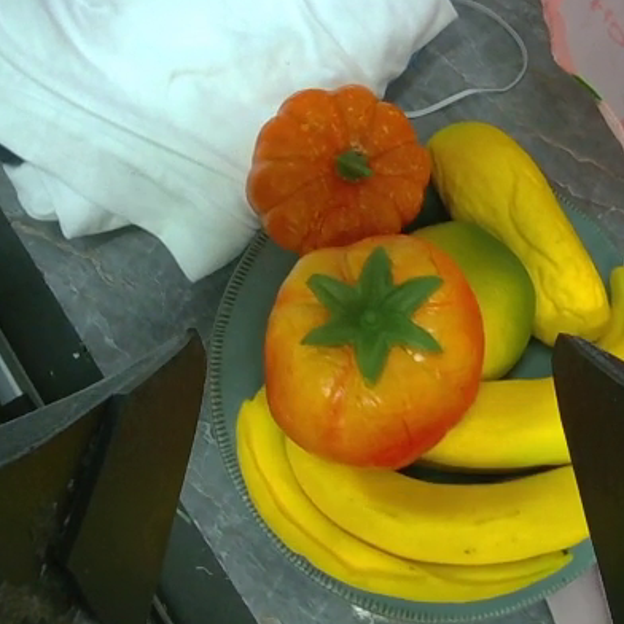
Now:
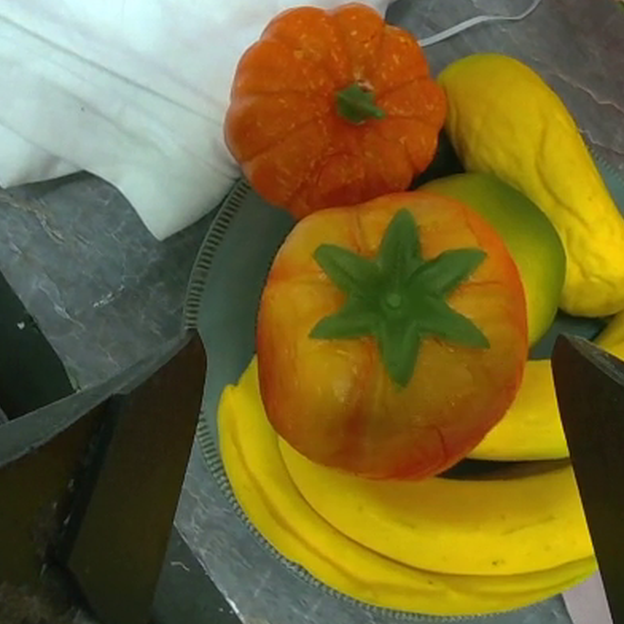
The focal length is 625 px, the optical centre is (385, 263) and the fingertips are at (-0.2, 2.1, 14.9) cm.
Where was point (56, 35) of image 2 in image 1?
[114, 116]
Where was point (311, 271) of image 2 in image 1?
[305, 295]
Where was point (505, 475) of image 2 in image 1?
[483, 481]
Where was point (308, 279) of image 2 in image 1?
[303, 302]
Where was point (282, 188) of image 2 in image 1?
[292, 235]
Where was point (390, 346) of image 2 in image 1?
[365, 352]
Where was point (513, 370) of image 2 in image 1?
[467, 373]
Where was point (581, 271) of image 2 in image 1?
[555, 306]
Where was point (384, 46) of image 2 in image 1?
[376, 119]
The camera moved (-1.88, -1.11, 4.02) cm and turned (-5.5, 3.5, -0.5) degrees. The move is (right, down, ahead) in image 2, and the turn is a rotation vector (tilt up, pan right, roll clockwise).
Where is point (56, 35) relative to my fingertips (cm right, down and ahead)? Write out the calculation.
In image 1: (114, 116)
Lens distortion: small
Without the rotation = (114, 116) rotated by (5.5, -3.5, 0.5) degrees = (60, 43)
Parallax in y = 43 - 35 = 8 px, too small to triangulate
Estimated depth ≈ 22.6 cm
Right of the camera ≈ -12.1 cm
Down from the camera ≈ -8.4 cm
Offset = (right, down, depth) - fingertips = (-12.1, -8.4, 22.6) - (-0.2, 2.1, 14.9) = (-11.9, -10.5, 7.7) cm
Between the fingers? no
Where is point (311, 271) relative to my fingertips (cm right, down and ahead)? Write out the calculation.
In image 1: (305, 295)
Lens distortion: small
Without the rotation = (305, 295) rotated by (5.5, -3.5, 0.5) degrees = (266, 234)
Parallax in x = 266 - 311 = -45 px
Pixels from centre = 266 - 385 = -119 px
Depth = (focal length × move right - pixels from centre × move ahead) / parallax = (625 × (-1.88) - (-119) × 4.02) / (-45) = (-1175 - (-478.38)) / (-45) = -696.62 / (-45) = 15.5 cm
Right of the camera = (x - centre x) × depth / focal length = (311 - 385) × 15.5 / 625 = -1.8 cm
Down from the camera = (y - centre y) × depth / focal length = (271 - 263) × 15.5 / 625 = 0.2 cm
Offset = (right, down, depth) - fingertips = (-1.8, 0.2, 15.5) - (-0.2, 2.1, 14.9) = (-1.6, -1.9, 0.6) cm
Between the fingers? no
